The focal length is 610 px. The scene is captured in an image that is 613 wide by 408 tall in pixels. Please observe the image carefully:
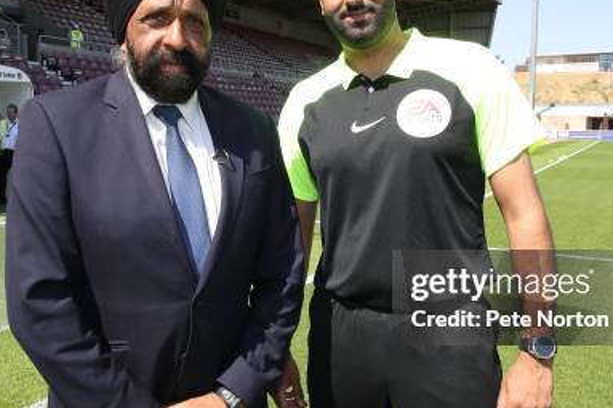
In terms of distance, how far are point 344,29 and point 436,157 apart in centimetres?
49

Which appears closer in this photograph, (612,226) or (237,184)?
(237,184)

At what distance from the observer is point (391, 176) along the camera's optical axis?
1.75 metres

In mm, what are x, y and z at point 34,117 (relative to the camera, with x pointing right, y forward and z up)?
(-631, 1414, 201)

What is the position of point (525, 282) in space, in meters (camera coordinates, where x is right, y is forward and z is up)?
(0.61, 1.71, -0.22)

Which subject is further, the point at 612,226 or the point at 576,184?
the point at 576,184

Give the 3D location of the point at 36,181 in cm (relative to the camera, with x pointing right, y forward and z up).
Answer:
(-61, 137, 5)

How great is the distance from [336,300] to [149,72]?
2.89ft

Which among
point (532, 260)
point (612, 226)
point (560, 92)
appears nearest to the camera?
point (532, 260)

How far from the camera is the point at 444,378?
1.71m

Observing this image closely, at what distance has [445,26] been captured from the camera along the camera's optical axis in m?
40.4

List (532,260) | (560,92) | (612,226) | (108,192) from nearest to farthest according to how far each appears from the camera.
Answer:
(108,192) → (532,260) → (612,226) → (560,92)

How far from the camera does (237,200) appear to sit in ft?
5.13

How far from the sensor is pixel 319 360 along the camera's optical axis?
1921 mm

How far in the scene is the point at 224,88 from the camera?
90.4 ft

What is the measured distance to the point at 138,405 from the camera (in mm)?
1422

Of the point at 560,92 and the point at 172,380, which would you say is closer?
the point at 172,380

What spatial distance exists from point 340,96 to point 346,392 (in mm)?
904

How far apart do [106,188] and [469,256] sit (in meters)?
1.03

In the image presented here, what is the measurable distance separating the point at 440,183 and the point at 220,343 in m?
0.75

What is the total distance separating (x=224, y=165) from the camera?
1.58 m

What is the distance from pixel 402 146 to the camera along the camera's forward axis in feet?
5.70

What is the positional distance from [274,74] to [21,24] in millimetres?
16164
